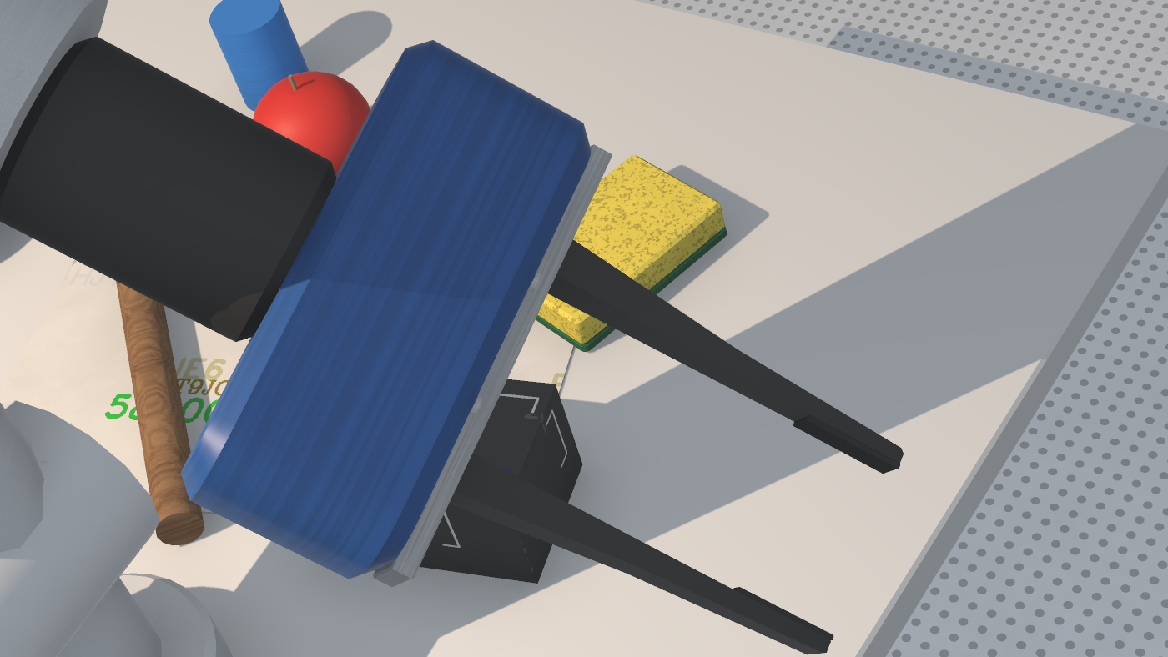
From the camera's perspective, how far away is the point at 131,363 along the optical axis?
1059 millimetres

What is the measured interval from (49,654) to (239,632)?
147 mm

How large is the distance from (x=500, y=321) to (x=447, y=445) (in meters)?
0.032

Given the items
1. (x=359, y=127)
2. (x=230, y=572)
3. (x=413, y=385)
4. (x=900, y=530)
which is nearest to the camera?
(x=413, y=385)

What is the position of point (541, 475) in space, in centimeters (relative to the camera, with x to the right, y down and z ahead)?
(-2.1, 7.0, 91.3)

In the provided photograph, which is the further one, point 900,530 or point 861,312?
point 861,312

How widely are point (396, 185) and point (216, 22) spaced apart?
78.1cm

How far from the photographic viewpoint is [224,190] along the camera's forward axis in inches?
17.07

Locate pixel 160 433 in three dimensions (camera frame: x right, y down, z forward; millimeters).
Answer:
(-224, 56, 1011)

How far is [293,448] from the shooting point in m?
0.425

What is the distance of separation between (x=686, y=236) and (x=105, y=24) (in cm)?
51.7

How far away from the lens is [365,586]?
0.945m

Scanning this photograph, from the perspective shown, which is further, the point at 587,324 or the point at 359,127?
the point at 359,127

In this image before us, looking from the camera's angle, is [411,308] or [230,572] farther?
[230,572]

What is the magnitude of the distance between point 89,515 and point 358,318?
0.414 meters

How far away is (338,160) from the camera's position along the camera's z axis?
1.116 m

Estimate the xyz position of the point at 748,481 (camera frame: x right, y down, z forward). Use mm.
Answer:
(81, 75, 938)

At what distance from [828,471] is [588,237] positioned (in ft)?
0.656

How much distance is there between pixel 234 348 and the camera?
107.8cm

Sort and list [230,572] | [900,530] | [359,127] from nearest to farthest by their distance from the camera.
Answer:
[900,530]
[230,572]
[359,127]

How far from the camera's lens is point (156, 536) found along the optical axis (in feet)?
3.269

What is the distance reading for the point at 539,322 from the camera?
1.039 m

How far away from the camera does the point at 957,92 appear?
1098 mm
